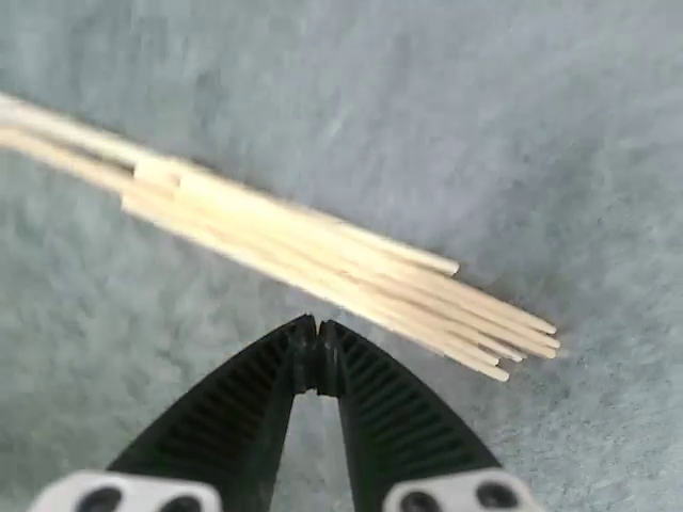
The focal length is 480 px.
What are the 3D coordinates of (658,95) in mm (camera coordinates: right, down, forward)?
(145, -70, 218)

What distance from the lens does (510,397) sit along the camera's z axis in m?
0.269

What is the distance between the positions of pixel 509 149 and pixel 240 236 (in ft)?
0.408

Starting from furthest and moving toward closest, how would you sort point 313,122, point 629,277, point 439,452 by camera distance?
point 629,277
point 313,122
point 439,452

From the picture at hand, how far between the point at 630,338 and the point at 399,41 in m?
0.205

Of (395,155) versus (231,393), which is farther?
(395,155)

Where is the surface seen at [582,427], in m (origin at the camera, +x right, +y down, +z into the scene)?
(0.146, 0.105, 0.290)

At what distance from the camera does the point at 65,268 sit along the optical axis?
201 millimetres

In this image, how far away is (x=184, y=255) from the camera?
0.678 ft

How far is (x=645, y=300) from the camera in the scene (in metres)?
0.261

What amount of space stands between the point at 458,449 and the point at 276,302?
5.68 inches

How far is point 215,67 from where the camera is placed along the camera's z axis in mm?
183

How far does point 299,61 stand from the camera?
0.188 meters

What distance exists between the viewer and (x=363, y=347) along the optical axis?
4.65 inches

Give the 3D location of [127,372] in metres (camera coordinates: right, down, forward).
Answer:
(-0.096, 0.056, 0.224)

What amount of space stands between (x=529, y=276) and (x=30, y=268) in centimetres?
22.6

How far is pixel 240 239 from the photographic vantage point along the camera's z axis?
0.682ft

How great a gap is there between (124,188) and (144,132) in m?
0.024

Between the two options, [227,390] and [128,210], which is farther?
[128,210]

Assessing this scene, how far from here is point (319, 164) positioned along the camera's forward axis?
0.203 m

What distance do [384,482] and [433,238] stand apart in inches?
6.09

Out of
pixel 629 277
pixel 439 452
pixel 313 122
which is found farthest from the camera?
pixel 629 277
